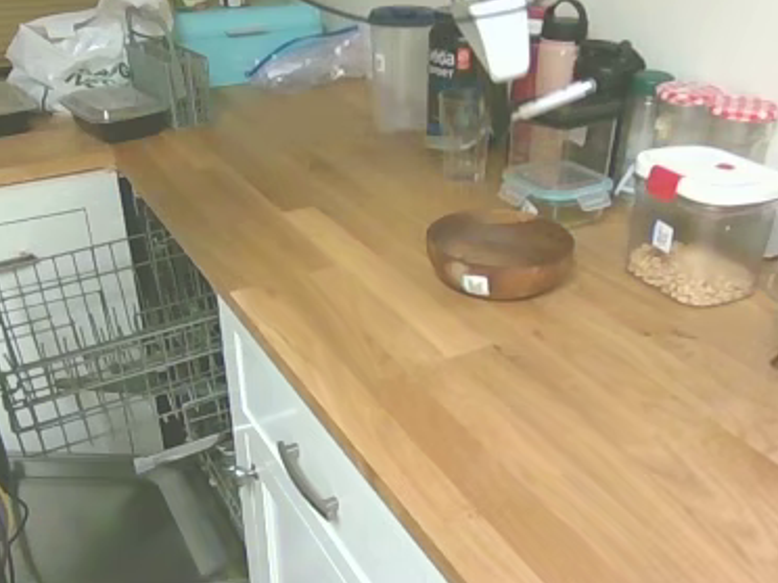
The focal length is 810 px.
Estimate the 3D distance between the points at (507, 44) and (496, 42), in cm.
1.0
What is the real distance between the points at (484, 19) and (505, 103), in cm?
15.3
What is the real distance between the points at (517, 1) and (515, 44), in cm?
3.9
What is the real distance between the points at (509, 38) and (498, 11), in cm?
2.7
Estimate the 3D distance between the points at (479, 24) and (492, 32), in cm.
1.4
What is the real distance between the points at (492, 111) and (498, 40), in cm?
14.1
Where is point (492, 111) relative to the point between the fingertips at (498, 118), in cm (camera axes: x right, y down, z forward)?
-0.9, -0.3, -1.6
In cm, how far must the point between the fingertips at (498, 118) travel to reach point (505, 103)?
2.4
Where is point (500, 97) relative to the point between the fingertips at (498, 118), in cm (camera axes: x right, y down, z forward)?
-0.2, -1.6, -2.7
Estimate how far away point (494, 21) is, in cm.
74.5
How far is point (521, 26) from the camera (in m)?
0.75
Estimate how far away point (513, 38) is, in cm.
75.4
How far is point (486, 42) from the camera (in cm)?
75.3
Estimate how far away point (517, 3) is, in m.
0.74
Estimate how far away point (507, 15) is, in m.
0.74
